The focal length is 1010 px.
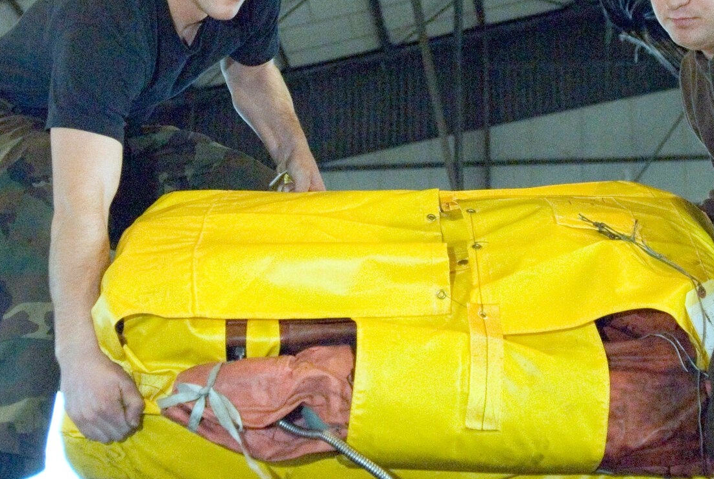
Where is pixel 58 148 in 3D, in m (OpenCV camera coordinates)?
(-0.60, -0.19, 2.13)

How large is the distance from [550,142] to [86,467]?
41.4 feet

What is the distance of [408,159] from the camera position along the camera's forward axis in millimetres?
14233

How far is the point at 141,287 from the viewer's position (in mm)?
1801

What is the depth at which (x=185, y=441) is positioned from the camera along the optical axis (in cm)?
179

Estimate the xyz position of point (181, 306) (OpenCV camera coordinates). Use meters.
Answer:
(-0.30, 0.11, 1.77)

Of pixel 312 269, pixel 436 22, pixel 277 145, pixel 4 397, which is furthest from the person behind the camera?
pixel 436 22

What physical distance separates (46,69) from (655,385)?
1.64 m

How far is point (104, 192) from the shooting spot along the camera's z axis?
6.92 feet

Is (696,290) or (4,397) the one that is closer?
(696,290)

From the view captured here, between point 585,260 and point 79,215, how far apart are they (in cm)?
97

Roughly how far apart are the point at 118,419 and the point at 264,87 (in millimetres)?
1506

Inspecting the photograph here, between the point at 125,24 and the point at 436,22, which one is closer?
the point at 125,24

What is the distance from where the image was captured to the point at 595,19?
1435 centimetres

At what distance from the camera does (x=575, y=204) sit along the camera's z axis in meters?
2.03

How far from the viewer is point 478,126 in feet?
46.4

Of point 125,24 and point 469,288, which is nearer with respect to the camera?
point 469,288

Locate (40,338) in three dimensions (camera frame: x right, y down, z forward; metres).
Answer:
(-0.67, 0.21, 2.24)

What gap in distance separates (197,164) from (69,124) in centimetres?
70

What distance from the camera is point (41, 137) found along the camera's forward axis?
97.6 inches

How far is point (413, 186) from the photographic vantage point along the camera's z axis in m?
13.8

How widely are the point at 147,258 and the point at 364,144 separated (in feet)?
41.2

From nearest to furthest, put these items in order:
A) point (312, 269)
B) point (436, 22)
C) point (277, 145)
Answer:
point (312, 269)
point (277, 145)
point (436, 22)
